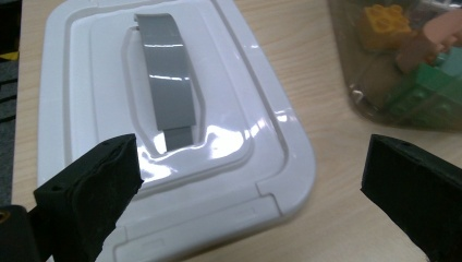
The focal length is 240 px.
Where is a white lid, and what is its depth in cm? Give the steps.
Position in the image: (225, 185)
Edges: (39, 130), (303, 130)
Size in pixels = 303 - 39 = 264 px
True size ≈ 17.7 cm
Depth = focal length × true size / size in pixels = 240 × 17.7 / 264 = 16.1 cm
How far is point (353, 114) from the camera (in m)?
0.184
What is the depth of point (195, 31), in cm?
20.9
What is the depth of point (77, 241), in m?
0.058
